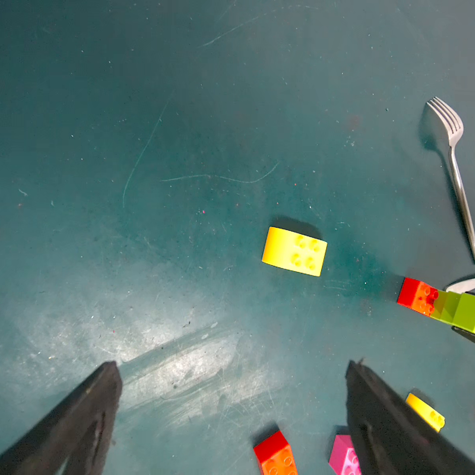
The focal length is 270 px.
the fork at (452, 164) side relative to gripper (left/right) - right
fingertips to the fork at (452, 164) along approach axis - 268 millimeters
